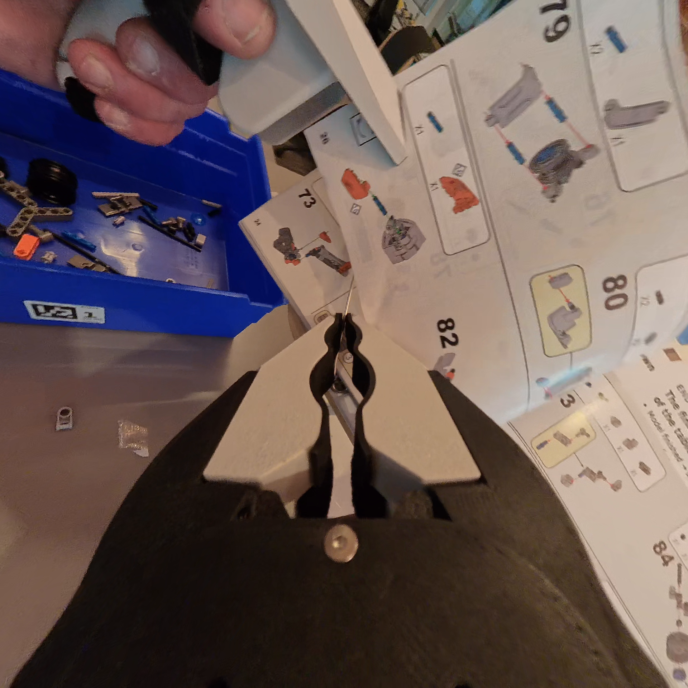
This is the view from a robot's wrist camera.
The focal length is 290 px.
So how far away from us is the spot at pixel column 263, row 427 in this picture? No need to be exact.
approx. 0.07 m
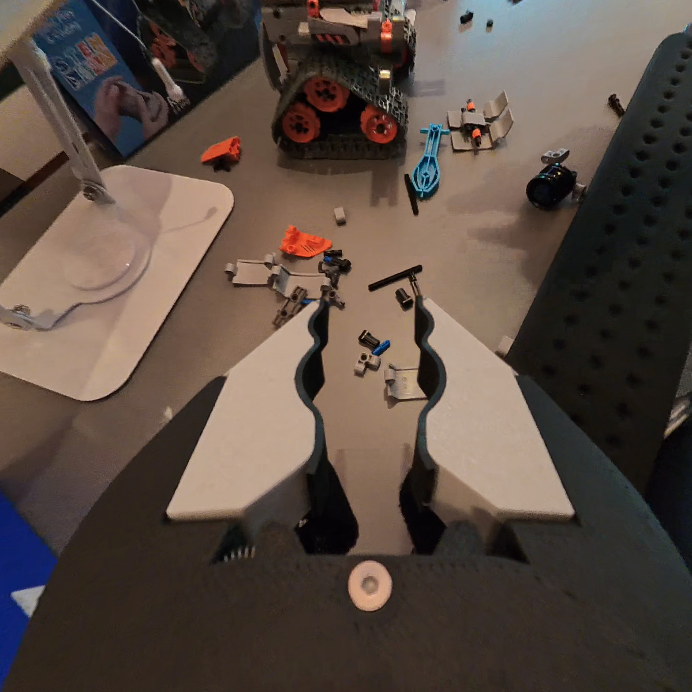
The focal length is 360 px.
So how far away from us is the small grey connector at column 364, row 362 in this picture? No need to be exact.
approx. 0.26 m
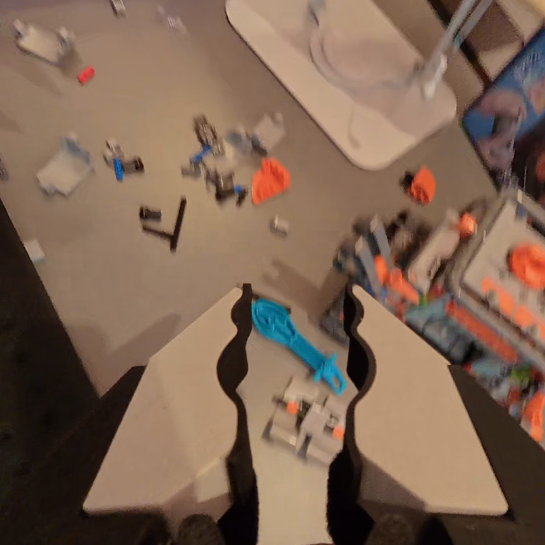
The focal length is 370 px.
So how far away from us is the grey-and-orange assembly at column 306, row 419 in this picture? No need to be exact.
approx. 0.26 m
